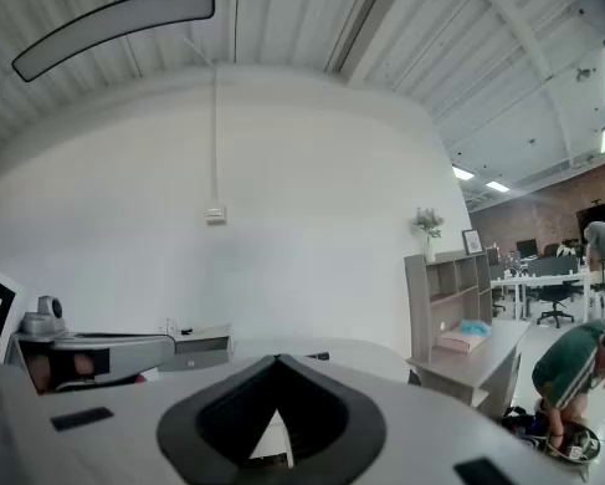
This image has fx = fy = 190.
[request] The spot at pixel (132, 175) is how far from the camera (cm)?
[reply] About 70.3 centimeters.
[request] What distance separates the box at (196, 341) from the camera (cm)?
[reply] Roughly 53.9 centimeters.
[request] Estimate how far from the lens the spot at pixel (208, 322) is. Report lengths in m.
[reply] It's 0.684 meters away.
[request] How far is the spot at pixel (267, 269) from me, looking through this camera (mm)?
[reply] That's 807 millimeters.
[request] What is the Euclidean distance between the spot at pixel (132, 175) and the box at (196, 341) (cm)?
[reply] Somewhere around 86.9 centimeters.
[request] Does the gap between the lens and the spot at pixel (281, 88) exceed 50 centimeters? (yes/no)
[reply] yes
